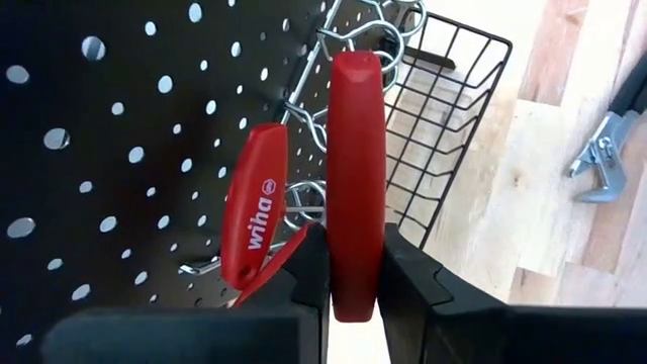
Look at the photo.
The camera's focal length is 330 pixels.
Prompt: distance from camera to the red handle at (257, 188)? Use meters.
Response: 0.135

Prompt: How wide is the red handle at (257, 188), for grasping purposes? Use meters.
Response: 0.025

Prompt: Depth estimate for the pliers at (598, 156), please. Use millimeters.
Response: 331

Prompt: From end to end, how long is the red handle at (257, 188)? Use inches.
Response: 2.8

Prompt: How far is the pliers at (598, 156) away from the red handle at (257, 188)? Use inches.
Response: 14.4

